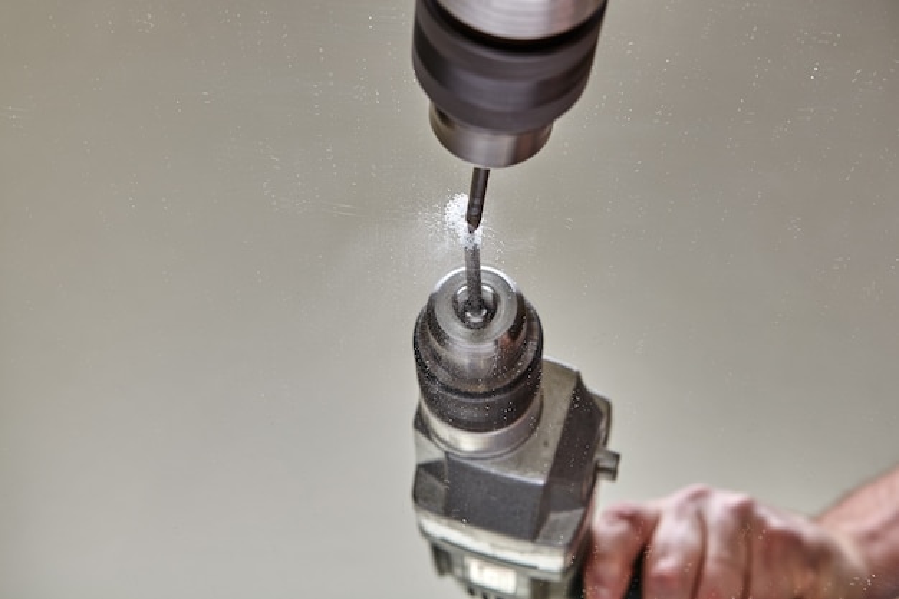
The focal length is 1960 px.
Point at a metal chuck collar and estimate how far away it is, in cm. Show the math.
Position in the image: (478, 364)
Opposite edges: (481, 270), (483, 454)
Size in the image = √((483 - 481)² + (454 - 270)²) = 184 px
True size ≈ 5.7 cm
Distance from the camera = focal length · true size / size in the image = 1960 · 5.7 / 184 = 60.7 cm
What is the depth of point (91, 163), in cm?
69.7
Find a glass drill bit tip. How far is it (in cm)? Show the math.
Position in the image: (477, 198)
Opposite edges: (471, 231), (481, 168)
Size in the image = √((481 - 471)² + (231 - 168)²) = 64 px
True size ≈ 1.9 cm
Distance from the camera = focal length · true size / size in the image = 1960 · 1.9 / 64 = 58.2 cm
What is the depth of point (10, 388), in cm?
67.2
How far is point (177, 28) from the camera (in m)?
0.718
